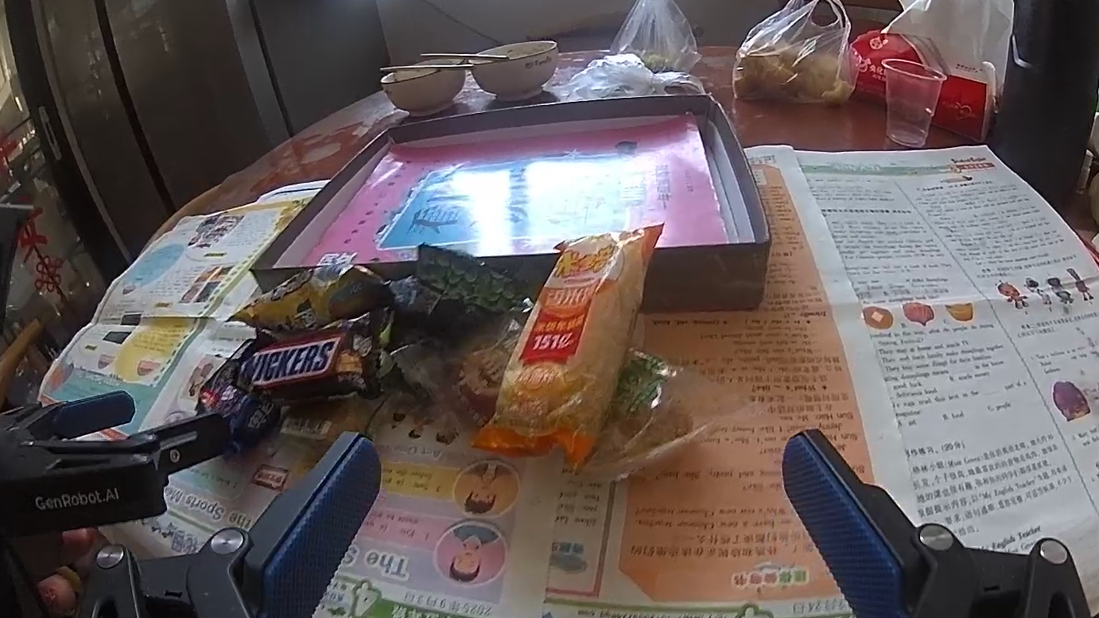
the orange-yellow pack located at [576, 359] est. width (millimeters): 39
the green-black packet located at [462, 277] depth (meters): 0.20
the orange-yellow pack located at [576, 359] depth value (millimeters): 154
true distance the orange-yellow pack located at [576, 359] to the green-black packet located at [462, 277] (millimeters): 72
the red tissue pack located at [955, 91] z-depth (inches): 14
